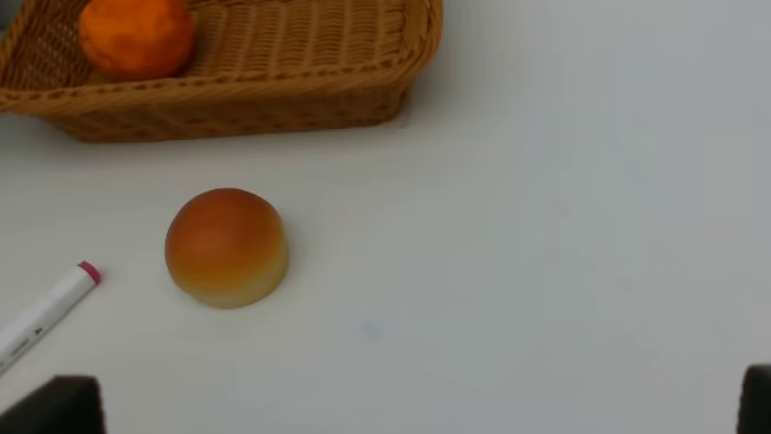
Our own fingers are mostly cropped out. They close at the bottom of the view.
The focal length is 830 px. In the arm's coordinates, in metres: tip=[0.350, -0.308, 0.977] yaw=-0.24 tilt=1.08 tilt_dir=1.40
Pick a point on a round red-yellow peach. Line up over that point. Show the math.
Round red-yellow peach: at (226, 247)
Where the gripper would land: below the image
Gap right in the image ≈ -0.124 m
Gap up in the image ≈ 0.207 m
Image right, in the arm's axes = (cos(yaw), sin(yaw)) = (cos(-0.24), sin(-0.24)) = (0.971, -0.238)
Image up, in the arm's axes = (-sin(yaw), cos(yaw)) = (0.238, 0.971)
Move = gap right × image right + gap up × image up = -0.124 × (0.971, -0.238) + 0.207 × (0.238, 0.971) = (-0.071, 0.231) m
Goal = tip + move = (0.350, -0.308) + (-0.071, 0.231) = (0.279, -0.077) m
Length of the move = √((-0.071)² + 0.231²) = 0.242 m
Lined up before moving (within 0.02 m)? 0.242 ≥ 0.02, so no
